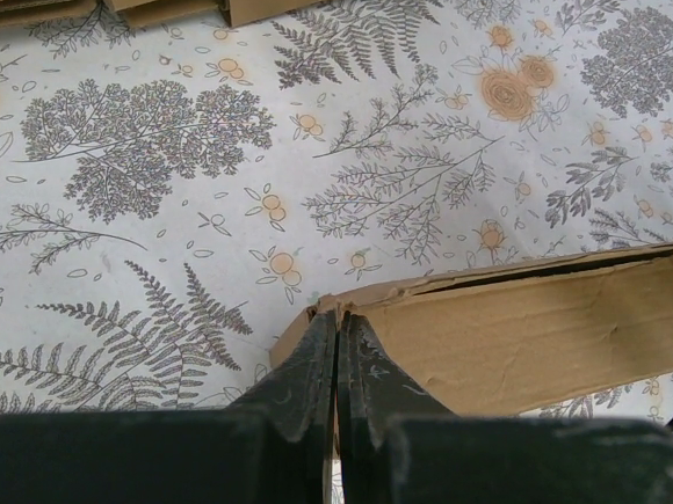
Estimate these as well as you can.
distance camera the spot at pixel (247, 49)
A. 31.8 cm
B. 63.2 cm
A
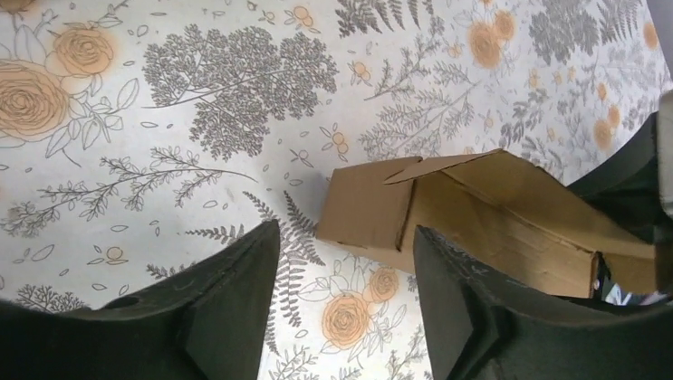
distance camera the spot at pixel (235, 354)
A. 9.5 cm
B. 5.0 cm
A
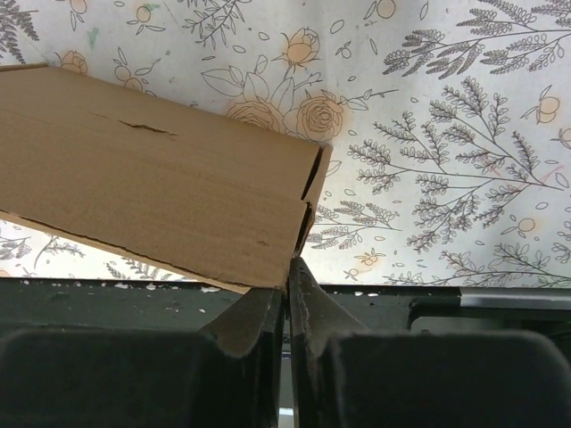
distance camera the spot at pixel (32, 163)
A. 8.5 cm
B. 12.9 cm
B
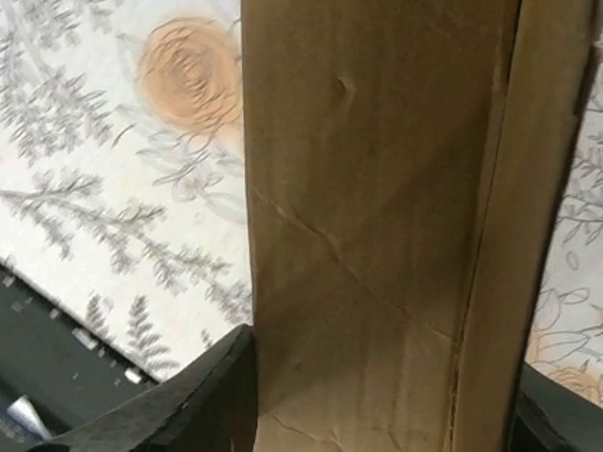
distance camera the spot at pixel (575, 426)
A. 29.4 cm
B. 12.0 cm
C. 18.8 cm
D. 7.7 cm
D
